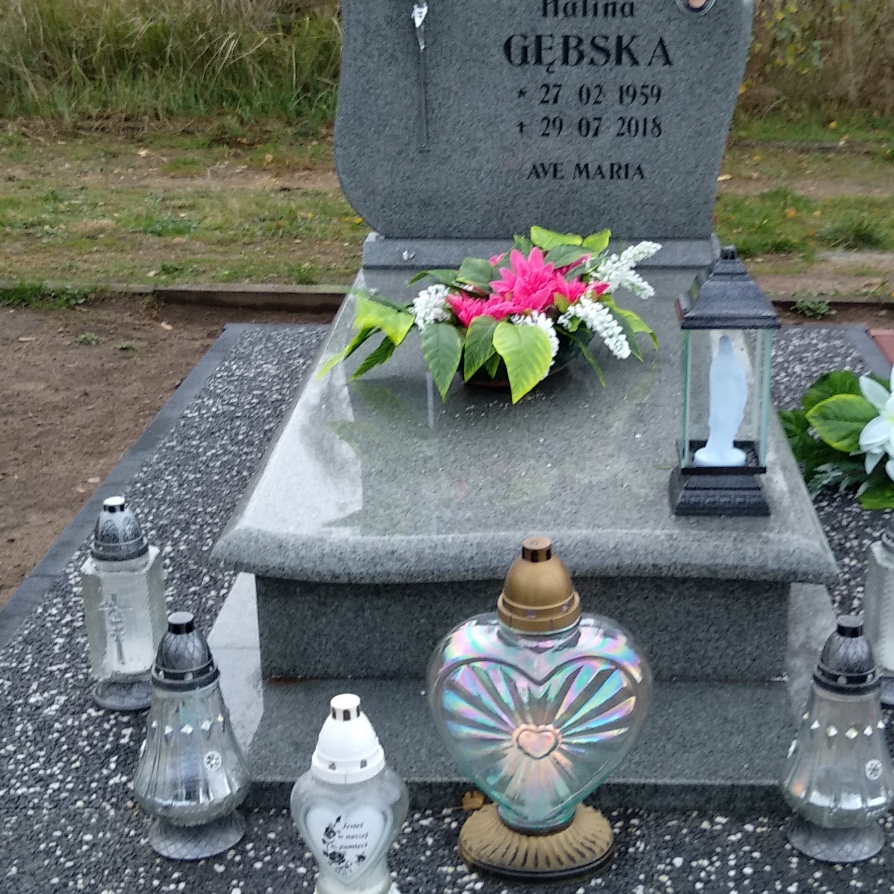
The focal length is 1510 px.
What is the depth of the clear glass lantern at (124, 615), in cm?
204.5
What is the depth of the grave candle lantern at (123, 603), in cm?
204.5
